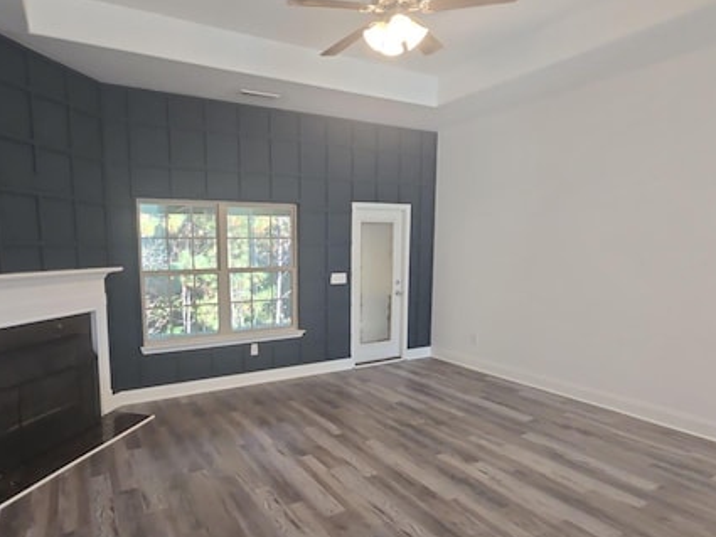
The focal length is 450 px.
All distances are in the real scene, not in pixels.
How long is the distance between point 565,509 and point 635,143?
3.10 meters

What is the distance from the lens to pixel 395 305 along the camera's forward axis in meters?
5.87

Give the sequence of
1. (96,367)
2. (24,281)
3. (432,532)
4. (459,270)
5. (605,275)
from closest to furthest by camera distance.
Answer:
(432,532) → (24,281) → (96,367) → (605,275) → (459,270)

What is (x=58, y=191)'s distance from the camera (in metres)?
3.40

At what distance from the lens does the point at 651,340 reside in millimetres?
4123

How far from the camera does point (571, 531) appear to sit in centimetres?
243

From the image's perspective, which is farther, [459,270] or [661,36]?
[459,270]

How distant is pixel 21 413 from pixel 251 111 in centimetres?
342

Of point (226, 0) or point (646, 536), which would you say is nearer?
point (646, 536)

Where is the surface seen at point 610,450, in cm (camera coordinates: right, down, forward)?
(182, 135, 347)

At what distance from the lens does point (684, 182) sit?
3.96 m

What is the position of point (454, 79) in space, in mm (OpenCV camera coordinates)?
(911, -1848, 4845)

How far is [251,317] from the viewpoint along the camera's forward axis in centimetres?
485

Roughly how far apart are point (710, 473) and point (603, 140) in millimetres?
2782

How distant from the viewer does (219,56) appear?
12.1ft

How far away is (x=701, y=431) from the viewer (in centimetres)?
380

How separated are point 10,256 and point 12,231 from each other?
0.59ft

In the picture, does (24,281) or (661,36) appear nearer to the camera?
(24,281)

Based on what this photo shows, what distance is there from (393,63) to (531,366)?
133 inches

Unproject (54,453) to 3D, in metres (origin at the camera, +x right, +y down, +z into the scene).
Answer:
(-2.19, 1.34, 2.94)

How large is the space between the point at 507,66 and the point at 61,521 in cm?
479

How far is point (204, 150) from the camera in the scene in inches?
173

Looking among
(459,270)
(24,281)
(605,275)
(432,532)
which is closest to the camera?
(432,532)
